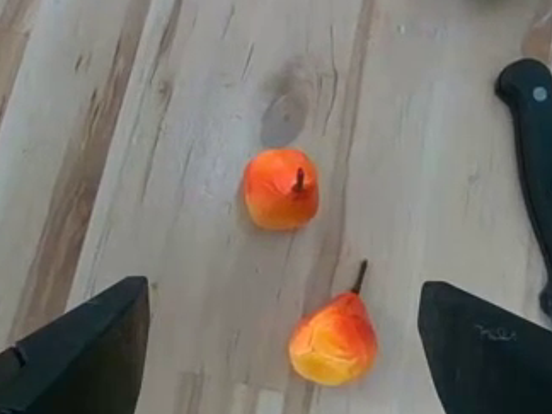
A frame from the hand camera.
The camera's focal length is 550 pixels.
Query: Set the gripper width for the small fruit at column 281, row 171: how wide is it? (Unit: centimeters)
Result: 2.7 centimeters.
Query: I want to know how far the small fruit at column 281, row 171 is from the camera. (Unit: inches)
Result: 7.8 inches.
